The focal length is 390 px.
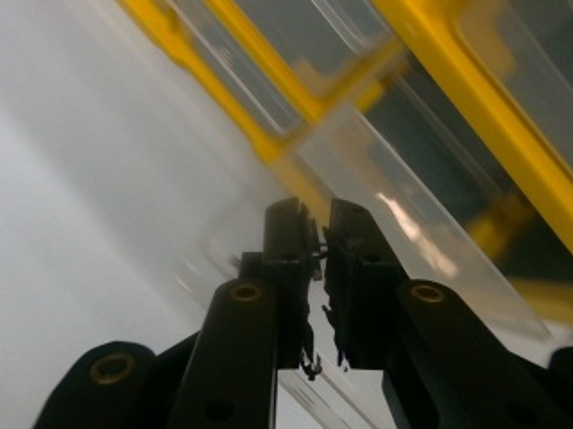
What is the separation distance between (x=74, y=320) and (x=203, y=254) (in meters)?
0.104

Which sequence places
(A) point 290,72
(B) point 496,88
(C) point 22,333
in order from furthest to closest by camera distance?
1. (C) point 22,333
2. (A) point 290,72
3. (B) point 496,88

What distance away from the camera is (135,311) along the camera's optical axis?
11.40 inches

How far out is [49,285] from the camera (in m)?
0.277

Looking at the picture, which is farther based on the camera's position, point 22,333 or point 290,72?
point 22,333

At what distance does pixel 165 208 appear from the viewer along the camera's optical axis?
0.983 ft

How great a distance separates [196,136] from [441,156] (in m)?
0.182

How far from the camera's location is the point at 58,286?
0.278 metres

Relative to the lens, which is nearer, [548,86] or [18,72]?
[548,86]

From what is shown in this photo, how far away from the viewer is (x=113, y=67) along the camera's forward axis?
29.7cm

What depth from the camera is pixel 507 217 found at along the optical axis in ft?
0.760

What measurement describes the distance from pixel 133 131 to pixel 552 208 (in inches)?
10.74

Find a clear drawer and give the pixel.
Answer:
[423, 242]

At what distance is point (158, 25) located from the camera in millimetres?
283

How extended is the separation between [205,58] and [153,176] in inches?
3.83

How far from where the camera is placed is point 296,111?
215 millimetres

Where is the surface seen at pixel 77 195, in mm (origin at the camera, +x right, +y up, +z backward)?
(-156, 14, -285)

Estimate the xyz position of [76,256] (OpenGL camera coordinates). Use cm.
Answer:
(-15.6, -3.1, -28.2)
